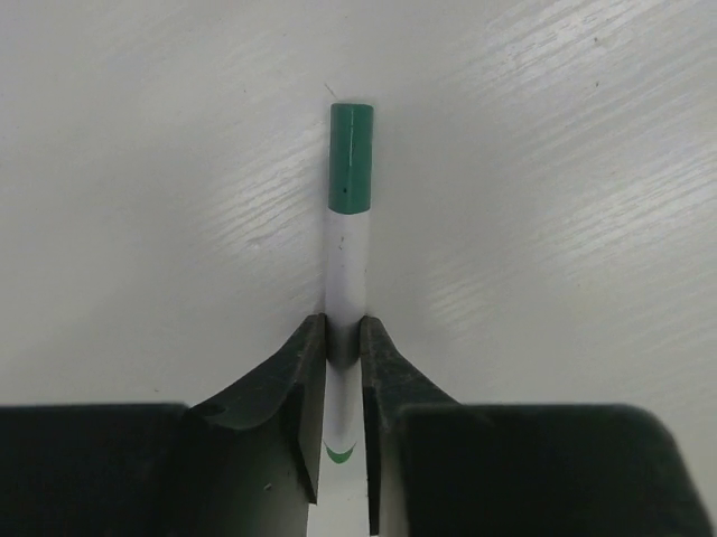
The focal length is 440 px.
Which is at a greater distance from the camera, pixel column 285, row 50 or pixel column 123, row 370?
pixel column 123, row 370

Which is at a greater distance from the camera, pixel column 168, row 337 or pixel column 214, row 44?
pixel column 168, row 337

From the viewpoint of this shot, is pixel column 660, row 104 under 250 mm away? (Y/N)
Y

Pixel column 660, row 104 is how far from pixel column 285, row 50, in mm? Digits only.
106

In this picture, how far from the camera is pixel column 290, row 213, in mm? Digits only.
138

